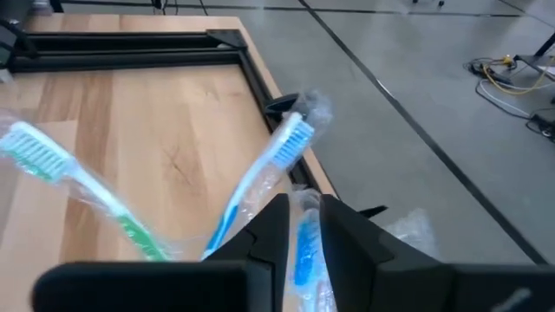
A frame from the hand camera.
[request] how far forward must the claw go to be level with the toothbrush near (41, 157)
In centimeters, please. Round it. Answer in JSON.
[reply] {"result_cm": 3}
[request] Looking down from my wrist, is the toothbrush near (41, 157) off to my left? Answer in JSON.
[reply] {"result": true}
